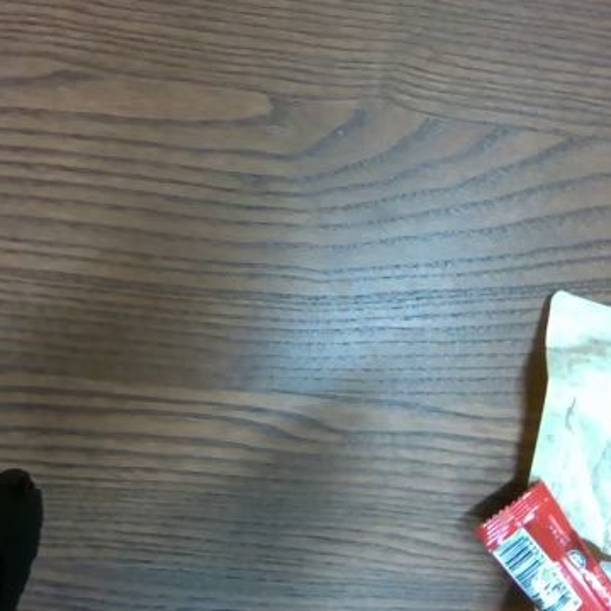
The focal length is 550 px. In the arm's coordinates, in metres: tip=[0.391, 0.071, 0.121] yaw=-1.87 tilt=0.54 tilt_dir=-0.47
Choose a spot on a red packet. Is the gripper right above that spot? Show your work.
Red packet: pixel (530, 537)
Where the gripper would land: (286, 415)
Error right in the picture ≈ 0.095 m
Error up in the picture ≈ -0.045 m
Picture right, in the arm's axes = (cos(yaw), sin(yaw)) = (cos(-1.87), sin(-1.87)) = (-0.295, -0.956)
Picture up, in the arm's axes = (-sin(yaw), cos(yaw)) = (0.956, -0.295)
Move = error right * picture right + error up * picture up = 0.095 * (-0.295, -0.956) + (-0.045) * (0.956, -0.295) = (-0.071, -0.078) m
Goal = tip + move = (0.391, 0.071) + (-0.071, -0.078) = (0.320, -0.007) m
Length of the move = sqrt((-0.071)^2 + (-0.078)^2) = 0.105 m
Lined up (within 0.02 m)? 0.105 >= 0.02, so no
